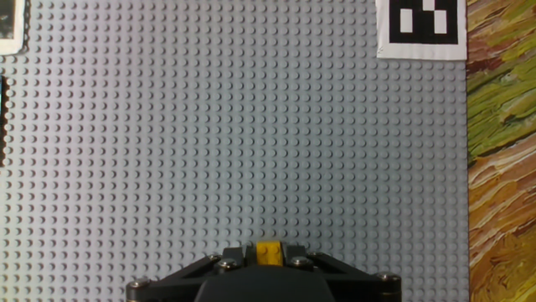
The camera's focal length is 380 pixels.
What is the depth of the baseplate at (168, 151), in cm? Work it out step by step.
Real span ≈ 32.3 cm
Edge pixels: (5, 151), (466, 151)
Span in pixels = 466 - 5 = 461 px
Depth = focal length × real span / span in pixels = 380 × 32.3 / 461 = 26.6 cm
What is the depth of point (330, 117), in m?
0.27
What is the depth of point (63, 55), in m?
0.27
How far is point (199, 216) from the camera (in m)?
0.27
